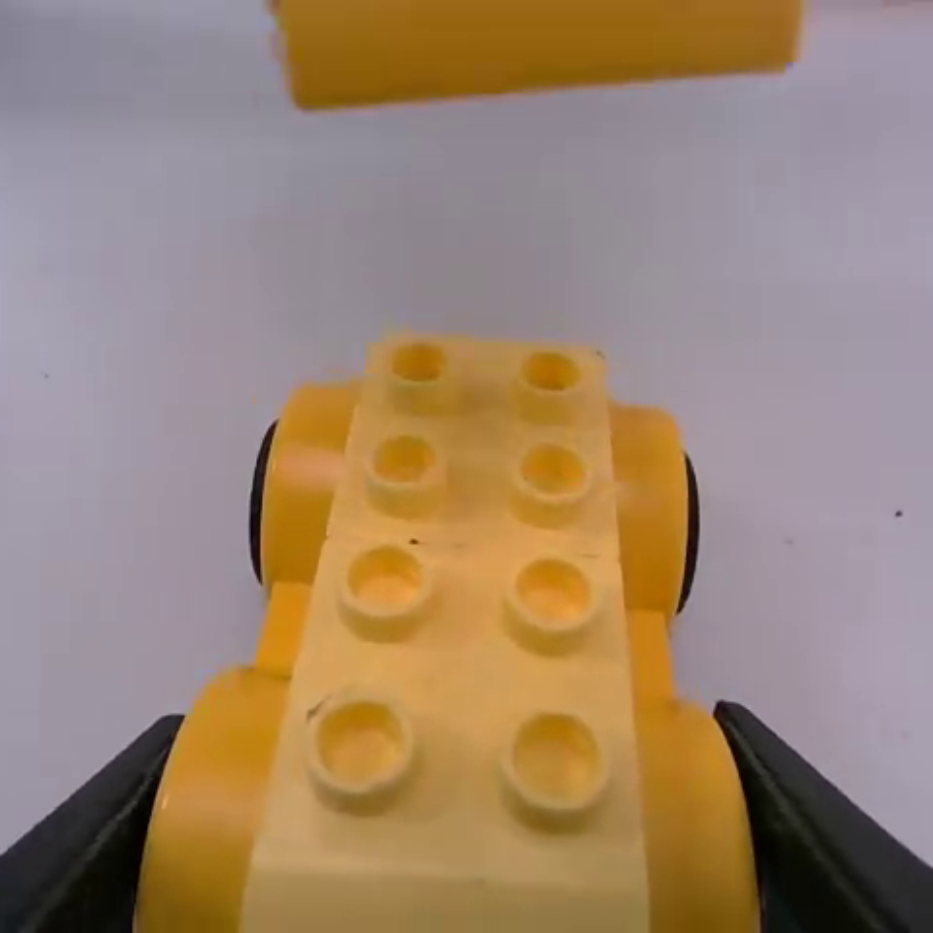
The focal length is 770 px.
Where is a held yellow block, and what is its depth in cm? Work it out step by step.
Position in the image: (539, 41)
Edges: (280, 55), (797, 55)
Span in pixels = 797 - 280 = 517 px
Physical span ≈ 3.2 cm
Distance from the camera = focal length * physical span / span in pixels = 770 * 3.2 / 517 = 4.8 cm
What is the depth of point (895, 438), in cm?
15.0
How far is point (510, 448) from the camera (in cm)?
8.9
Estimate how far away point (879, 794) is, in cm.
10.3
